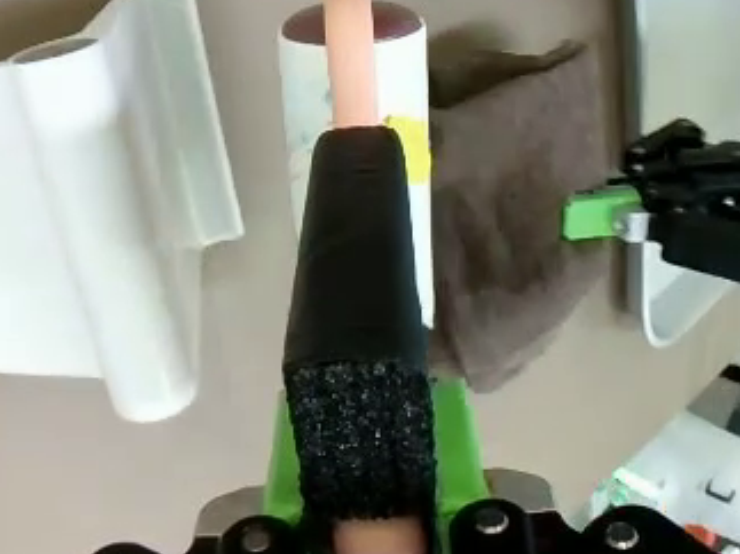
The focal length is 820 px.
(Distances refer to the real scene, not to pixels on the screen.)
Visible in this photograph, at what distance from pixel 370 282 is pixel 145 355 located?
11.7cm

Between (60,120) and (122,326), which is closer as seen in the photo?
(60,120)

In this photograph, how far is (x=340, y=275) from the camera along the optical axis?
0.130 meters

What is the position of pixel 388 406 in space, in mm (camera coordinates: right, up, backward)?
(2, -18, -112)

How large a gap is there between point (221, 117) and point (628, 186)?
0.193 metres

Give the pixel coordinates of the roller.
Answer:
(356, 83)

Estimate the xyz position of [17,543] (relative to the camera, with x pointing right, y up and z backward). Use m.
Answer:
(-0.147, -0.113, -0.314)

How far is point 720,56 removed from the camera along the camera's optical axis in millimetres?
611

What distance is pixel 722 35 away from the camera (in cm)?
60.5

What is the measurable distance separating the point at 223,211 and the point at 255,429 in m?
0.115

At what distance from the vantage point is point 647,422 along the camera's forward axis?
699 millimetres

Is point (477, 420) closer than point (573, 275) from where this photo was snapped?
No

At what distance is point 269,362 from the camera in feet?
1.247

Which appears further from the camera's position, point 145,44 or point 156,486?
point 156,486

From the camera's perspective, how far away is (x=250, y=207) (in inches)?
13.69

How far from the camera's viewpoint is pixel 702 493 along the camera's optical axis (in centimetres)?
85.3

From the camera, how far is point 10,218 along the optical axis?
0.746 ft

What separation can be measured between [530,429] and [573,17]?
0.903 ft
